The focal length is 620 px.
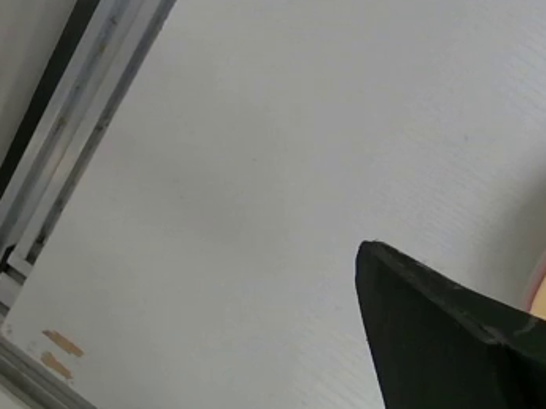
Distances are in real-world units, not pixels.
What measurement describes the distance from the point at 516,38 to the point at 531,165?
0.065 metres

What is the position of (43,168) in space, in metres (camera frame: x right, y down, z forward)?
(-0.157, -0.025, 0.406)

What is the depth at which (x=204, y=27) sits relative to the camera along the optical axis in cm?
35.4

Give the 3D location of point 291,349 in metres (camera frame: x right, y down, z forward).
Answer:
(0.010, 0.088, 0.382)

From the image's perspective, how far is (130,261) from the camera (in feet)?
1.280

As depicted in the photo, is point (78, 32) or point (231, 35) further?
point (78, 32)

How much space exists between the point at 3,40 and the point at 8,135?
2.97 inches

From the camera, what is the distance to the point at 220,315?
386 millimetres

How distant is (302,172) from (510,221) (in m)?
0.113

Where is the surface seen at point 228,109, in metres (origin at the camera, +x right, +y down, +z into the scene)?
(-0.027, -0.056, 0.361)

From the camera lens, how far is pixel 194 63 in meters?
0.359

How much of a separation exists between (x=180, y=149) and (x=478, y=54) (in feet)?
0.564

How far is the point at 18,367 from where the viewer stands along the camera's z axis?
0.423m

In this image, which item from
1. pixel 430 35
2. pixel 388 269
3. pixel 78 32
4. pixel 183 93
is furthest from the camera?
pixel 78 32

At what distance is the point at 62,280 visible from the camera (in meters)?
0.402

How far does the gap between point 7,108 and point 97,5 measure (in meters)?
0.097

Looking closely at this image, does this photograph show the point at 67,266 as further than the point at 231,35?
Yes

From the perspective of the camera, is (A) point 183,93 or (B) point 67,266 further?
(B) point 67,266

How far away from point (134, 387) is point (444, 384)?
0.338 m

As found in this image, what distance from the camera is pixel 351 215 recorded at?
0.360 meters

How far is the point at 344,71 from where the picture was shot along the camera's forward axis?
1.134ft

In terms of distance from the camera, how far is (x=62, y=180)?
0.396 m

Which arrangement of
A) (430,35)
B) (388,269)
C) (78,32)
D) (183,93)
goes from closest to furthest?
(388,269) < (430,35) < (183,93) < (78,32)
